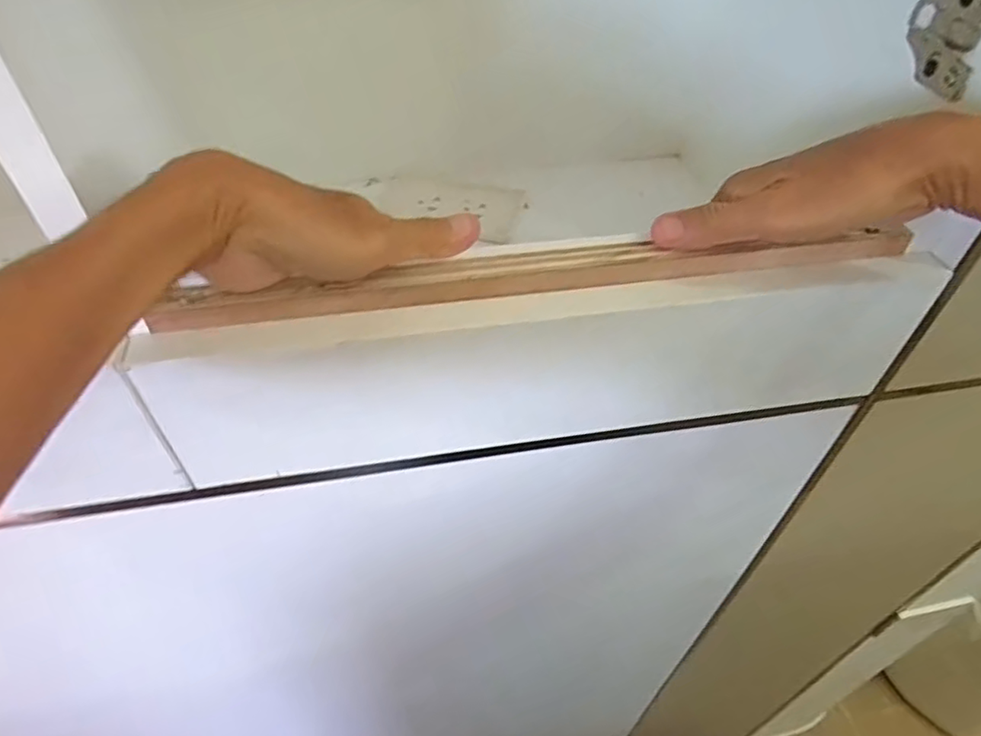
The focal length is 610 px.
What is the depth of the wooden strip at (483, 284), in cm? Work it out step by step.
Opposite edges: (154, 308), (910, 230)
True size ≈ 40.1 cm
Size in pixels = √((910 − 154)² + (308 − 230)²) = 760 px
Depth = focal length × true size / size in pixels = 610 × 40.1 / 760 = 32.2 cm
